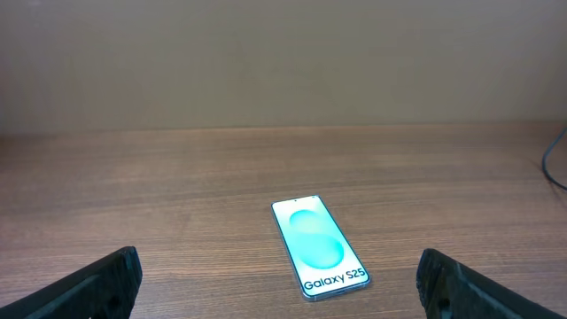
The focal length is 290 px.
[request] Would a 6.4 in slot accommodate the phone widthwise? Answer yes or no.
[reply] yes
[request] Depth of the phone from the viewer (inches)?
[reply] 11.2 in.
